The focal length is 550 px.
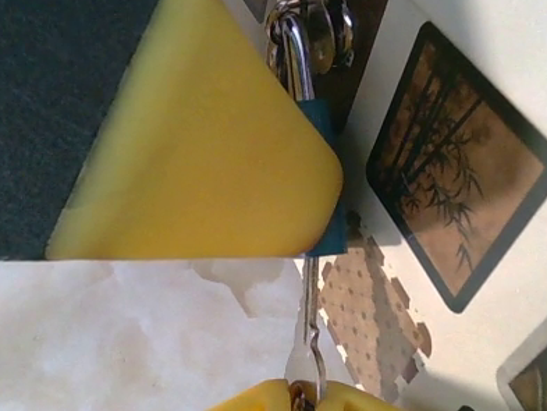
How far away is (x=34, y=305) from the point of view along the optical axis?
226 millimetres

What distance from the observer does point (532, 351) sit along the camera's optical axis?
6.3 centimetres

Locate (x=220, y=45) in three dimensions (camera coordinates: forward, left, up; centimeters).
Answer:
(6.1, 0.6, 1.8)

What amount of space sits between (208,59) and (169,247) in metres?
0.02

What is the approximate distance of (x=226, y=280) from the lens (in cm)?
21.1

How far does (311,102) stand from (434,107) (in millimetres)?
23

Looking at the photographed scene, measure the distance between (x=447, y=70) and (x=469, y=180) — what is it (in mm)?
14

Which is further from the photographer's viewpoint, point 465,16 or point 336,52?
point 336,52

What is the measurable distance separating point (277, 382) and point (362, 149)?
0.04 meters

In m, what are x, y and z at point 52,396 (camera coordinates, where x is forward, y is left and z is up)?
(0.201, 0.080, -0.070)

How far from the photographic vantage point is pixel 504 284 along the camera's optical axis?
0.214 feet

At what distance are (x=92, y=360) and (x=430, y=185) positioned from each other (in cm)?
16.8

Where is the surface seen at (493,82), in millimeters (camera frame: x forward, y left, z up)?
(62, -25, 14)

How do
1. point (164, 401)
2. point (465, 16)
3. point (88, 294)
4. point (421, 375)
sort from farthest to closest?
point (88, 294)
point (164, 401)
point (421, 375)
point (465, 16)

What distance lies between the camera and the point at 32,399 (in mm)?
202

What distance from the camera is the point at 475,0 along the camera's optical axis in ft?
0.20

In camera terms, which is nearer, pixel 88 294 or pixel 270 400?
pixel 270 400

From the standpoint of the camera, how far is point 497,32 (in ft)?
0.20

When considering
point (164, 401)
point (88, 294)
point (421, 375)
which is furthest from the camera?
point (88, 294)

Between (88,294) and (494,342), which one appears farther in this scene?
(88,294)

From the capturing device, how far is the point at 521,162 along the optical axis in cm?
6.0

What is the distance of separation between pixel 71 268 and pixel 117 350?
0.05 m

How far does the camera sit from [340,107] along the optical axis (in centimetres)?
9.4
